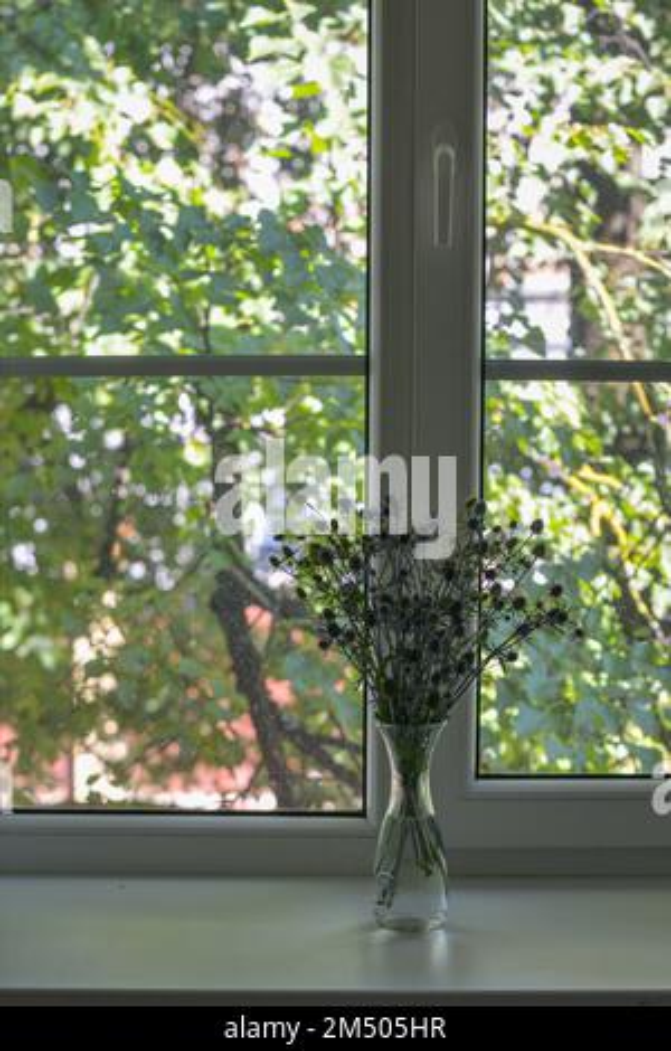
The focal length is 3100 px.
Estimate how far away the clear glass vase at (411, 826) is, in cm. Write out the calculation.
Edge pixels: (411, 727), (409, 931)
True span: about 22.2 cm
Apparent span = sqrt((411 - 409)^2 + (931 - 727)^2) = 204 px
Distance from the camera = focal length * true span / apparent span = 3100 * 22.2 / 204 = 337.4 cm
